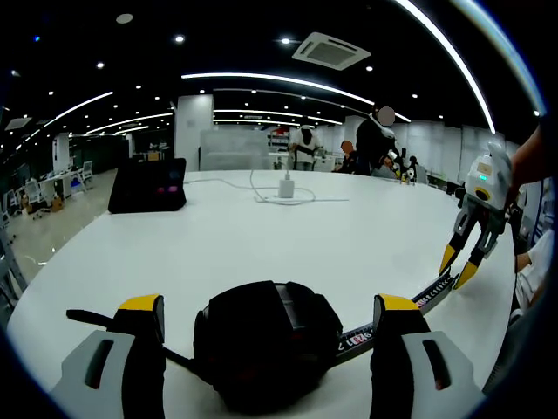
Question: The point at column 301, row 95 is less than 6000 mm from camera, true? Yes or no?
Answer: Yes.

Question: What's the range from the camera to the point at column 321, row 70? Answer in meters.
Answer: About 2.979 m.

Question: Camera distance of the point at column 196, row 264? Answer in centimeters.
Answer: About 23.8 cm.

